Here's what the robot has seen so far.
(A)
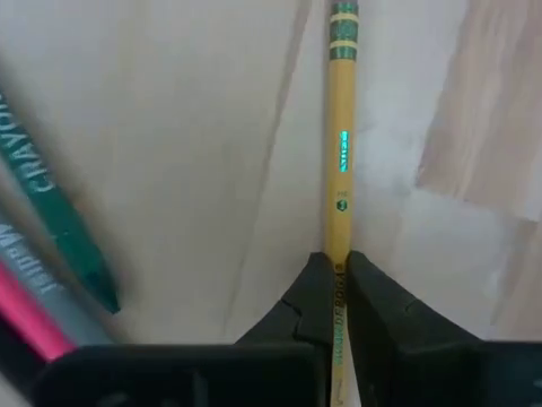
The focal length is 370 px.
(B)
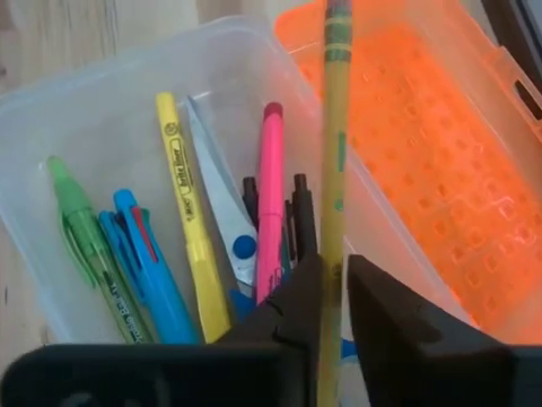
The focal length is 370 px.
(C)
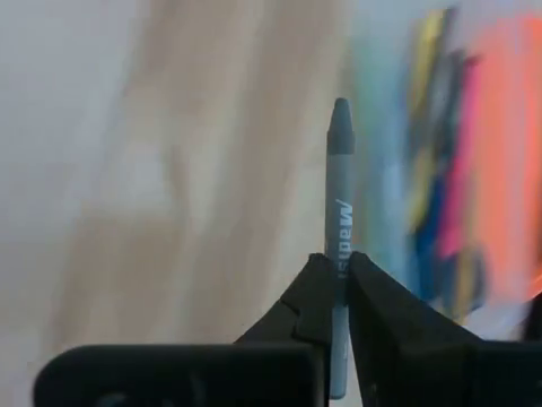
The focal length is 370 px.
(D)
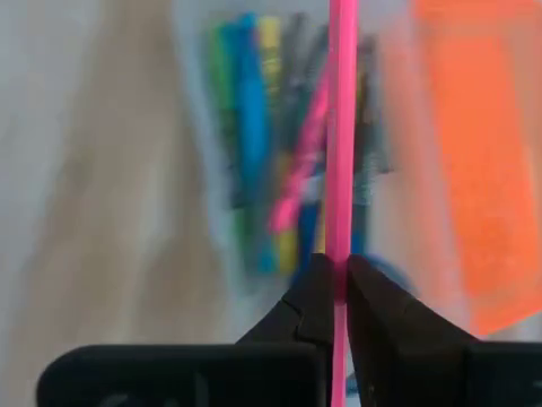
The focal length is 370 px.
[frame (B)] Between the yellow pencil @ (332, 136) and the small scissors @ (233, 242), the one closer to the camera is the yellow pencil.
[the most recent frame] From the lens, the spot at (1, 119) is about 6.1 inches away.
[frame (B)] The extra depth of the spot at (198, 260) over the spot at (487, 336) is 4.0 inches.
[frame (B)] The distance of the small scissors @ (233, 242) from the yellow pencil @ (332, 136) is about 3.2 inches.
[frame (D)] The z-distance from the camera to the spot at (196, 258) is 7.2 inches.
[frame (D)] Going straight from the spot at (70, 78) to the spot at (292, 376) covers 6.9 inches.
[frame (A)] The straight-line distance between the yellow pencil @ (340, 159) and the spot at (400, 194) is 0.9 inches.
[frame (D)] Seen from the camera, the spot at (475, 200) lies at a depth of 10.3 inches.
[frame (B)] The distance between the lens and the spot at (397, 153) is 8.4 inches.
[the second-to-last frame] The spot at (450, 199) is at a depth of 8.1 inches.
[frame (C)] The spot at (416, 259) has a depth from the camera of 8.1 inches.
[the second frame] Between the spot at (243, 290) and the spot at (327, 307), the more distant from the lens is the spot at (243, 290).
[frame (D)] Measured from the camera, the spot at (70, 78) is 6.6 inches away.
